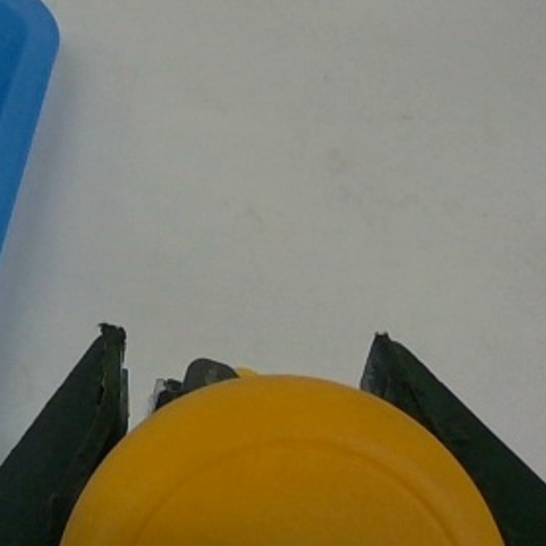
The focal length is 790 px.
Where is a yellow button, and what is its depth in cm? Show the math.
Position in the image: (274, 505)
Opposite edges: (75, 507), (485, 507)
Apparent span = 485 − 75 = 410 px
Actual span ≈ 3.5 cm
Distance from the camera = focal length × actual span / apparent span = 790 × 3.5 / 410 = 6.7 cm
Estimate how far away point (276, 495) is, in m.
0.06
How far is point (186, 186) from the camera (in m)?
0.34
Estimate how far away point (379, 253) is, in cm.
34.6
